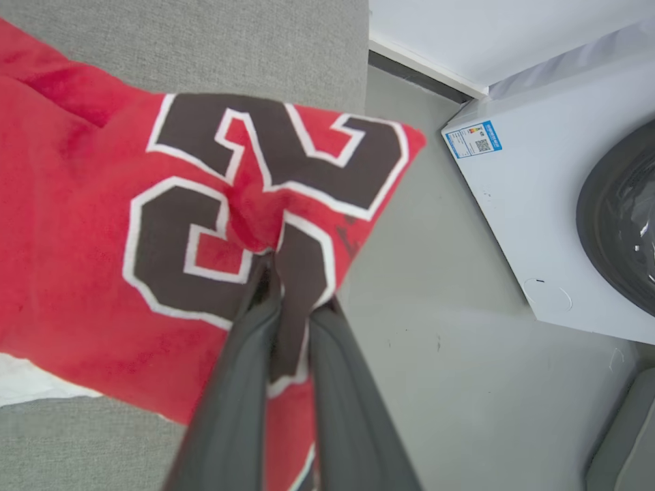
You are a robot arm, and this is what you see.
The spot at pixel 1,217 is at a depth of 0.119 metres.
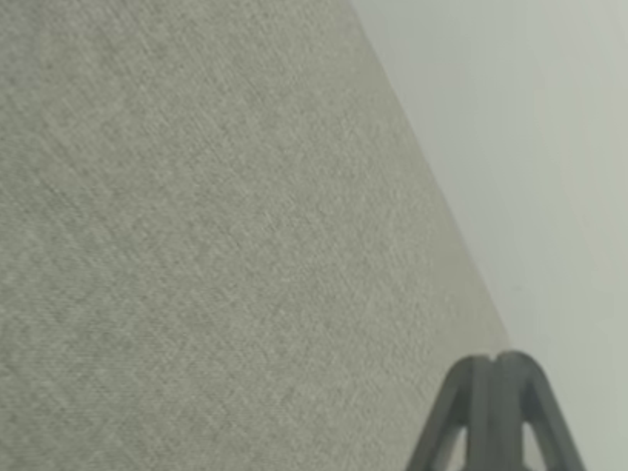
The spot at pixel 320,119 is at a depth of 0.311 metres.
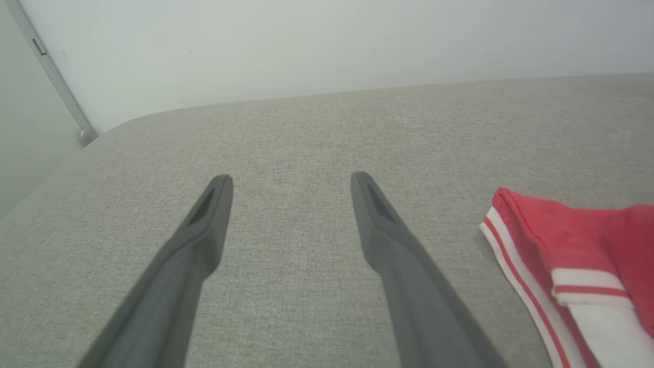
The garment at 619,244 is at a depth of 0.161 metres.
